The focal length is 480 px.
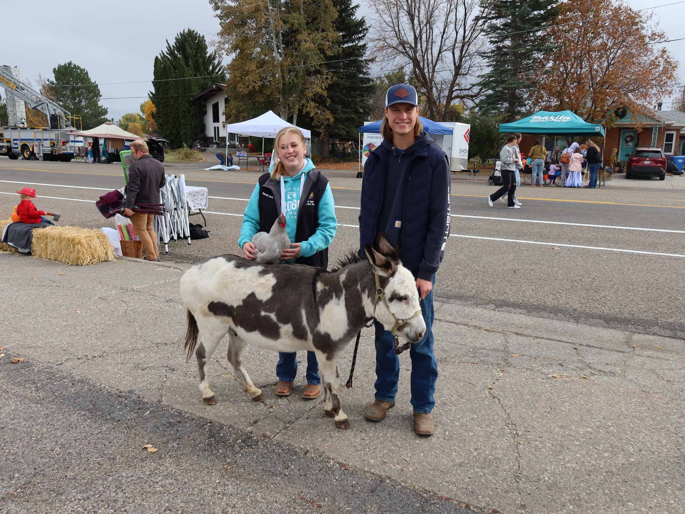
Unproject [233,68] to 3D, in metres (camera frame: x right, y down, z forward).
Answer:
(-7.99, -13.82, 35.38)

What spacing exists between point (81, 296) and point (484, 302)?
516 centimetres

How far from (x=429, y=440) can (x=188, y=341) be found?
6.61 feet

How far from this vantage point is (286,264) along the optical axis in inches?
133

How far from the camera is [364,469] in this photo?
2.92 metres

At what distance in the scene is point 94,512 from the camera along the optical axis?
2.58m

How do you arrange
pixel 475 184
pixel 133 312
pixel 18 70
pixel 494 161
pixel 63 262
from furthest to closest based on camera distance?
1. pixel 18 70
2. pixel 494 161
3. pixel 475 184
4. pixel 63 262
5. pixel 133 312

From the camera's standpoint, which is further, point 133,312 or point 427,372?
point 133,312

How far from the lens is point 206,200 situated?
10.4 meters

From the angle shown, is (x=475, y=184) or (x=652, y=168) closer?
(x=475, y=184)

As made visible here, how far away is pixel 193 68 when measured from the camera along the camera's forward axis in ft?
182

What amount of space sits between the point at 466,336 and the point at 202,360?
2749mm

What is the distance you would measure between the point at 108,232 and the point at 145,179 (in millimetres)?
1347

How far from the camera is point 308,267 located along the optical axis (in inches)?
132

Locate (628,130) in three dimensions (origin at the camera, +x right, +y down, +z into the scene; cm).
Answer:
(2263, -999, 3730)

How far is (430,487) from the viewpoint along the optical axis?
108 inches

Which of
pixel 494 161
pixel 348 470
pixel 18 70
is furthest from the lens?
pixel 18 70

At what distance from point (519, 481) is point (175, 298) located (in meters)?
4.65

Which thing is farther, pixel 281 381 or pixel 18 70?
pixel 18 70

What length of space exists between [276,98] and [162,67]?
893 inches

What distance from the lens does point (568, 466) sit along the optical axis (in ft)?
9.63

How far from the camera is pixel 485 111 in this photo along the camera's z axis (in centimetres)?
3555

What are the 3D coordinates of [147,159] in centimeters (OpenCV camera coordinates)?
(-335, -168, 831)
